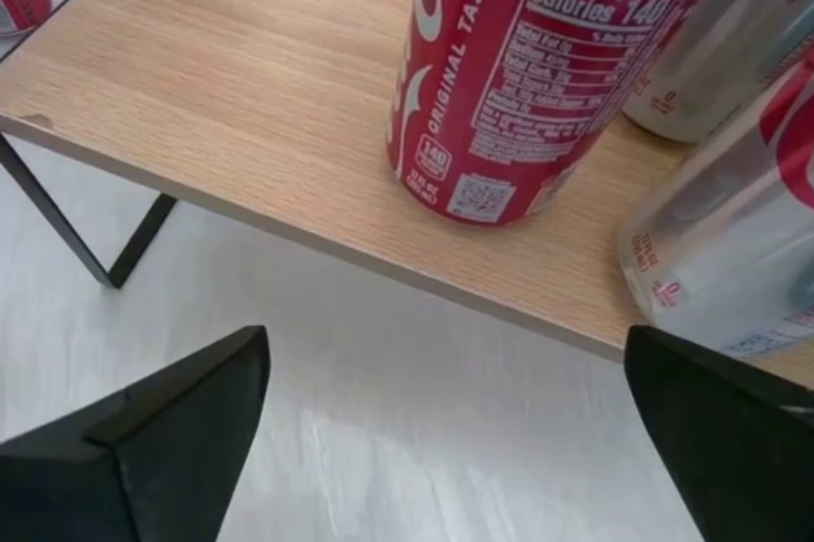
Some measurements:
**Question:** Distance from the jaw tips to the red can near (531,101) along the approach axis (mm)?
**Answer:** Roughly 35 mm ahead of the tips.

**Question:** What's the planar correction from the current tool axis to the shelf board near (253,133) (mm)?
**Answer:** The sideways and vertical offset from the gripper's axis to the shelf board near (253,133) is 65 mm left and 39 mm up.

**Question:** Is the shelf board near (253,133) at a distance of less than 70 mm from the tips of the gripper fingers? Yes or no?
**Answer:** No.

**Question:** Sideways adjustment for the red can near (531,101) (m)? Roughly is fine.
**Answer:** 0.02 m right to line up with the red can near (531,101).

